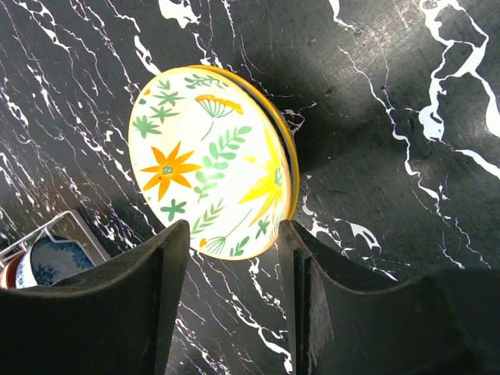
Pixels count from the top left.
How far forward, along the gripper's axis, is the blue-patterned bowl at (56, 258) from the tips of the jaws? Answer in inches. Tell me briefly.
4.6 inches more.
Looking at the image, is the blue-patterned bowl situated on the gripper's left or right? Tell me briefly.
I'm going with left.
